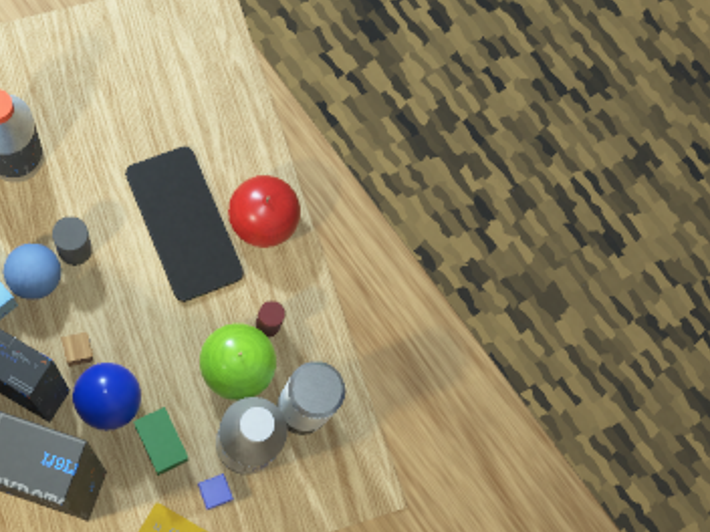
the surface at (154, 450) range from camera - 109 cm
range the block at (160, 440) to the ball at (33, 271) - 21 cm
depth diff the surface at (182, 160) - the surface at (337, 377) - 16 cm
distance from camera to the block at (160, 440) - 109 cm
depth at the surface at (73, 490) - 88 cm
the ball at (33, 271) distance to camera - 110 cm
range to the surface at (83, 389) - 108 cm
